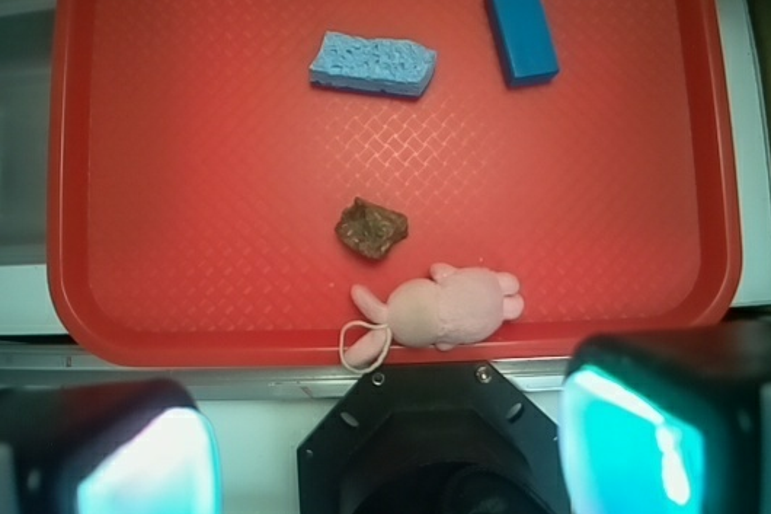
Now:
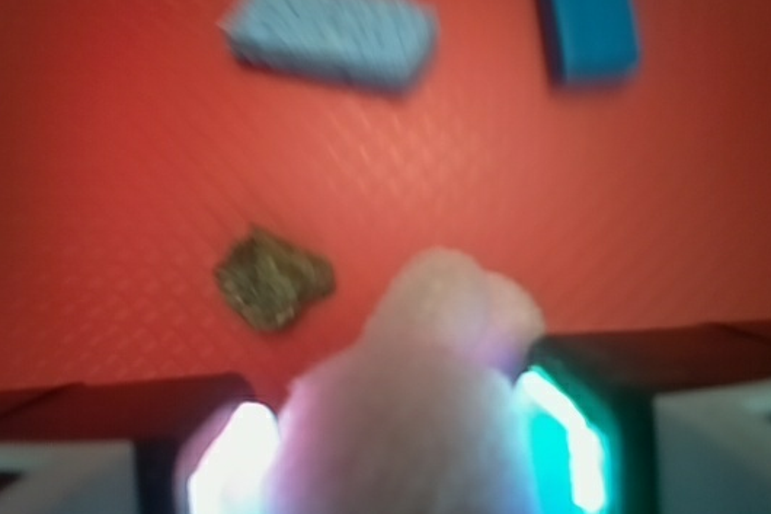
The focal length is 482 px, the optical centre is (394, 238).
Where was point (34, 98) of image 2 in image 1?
[180, 117]
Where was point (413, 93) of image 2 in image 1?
[424, 99]
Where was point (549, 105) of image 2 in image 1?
[506, 100]
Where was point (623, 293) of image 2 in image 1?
[562, 210]
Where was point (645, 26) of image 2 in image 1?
[561, 47]
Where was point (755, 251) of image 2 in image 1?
[643, 178]
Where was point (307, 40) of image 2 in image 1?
[362, 71]
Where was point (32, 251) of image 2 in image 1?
[188, 214]
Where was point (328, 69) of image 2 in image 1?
[373, 88]
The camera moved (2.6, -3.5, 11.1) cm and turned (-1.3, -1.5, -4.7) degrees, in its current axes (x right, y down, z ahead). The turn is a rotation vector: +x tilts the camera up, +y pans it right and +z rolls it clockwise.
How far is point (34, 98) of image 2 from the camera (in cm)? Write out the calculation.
Same point in image 1: (180, 117)
Lens distortion: too large to triangulate
Estimated depth ≈ 18.0 cm
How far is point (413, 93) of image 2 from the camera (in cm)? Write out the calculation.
Same point in image 1: (424, 99)
Lens distortion: small
With the camera's turn undone = (424, 99) rotated by (1.3, 1.5, 4.7) degrees = (449, 90)
Parallax in x = 449 − 413 = 36 px
Pixels from centre = 449 − 394 = 55 px
Depth = (focal length × move right − pixels from centre × move ahead) ÷ parallax = (482 × 2.6 − 55 × 11.1) ÷ 36 = (1253.2 − 610.5) ÷ 36 = 642.7 ÷ 36 = 17.9 cm
